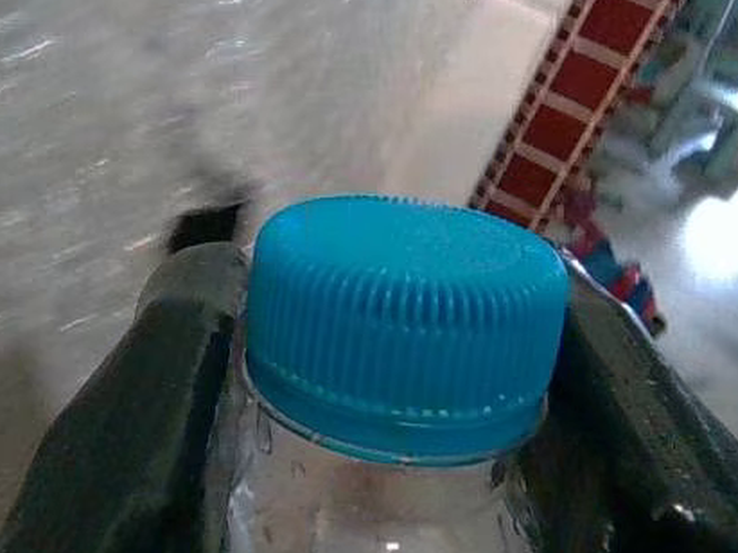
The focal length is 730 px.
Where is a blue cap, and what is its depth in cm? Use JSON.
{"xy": [403, 324], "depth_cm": 5.9}
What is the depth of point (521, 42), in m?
0.54
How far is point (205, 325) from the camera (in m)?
0.07
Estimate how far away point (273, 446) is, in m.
0.07
